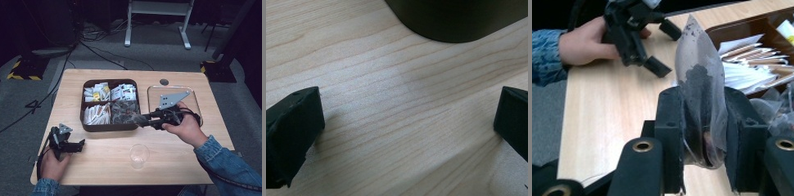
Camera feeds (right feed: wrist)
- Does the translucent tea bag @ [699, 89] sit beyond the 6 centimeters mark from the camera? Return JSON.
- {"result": true}
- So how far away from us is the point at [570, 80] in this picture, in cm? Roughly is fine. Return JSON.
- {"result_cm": 41}
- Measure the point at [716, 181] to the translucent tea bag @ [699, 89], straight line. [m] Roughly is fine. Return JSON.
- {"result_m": 0.21}
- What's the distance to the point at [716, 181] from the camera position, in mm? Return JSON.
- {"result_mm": 271}
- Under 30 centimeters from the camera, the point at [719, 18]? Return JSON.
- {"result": false}
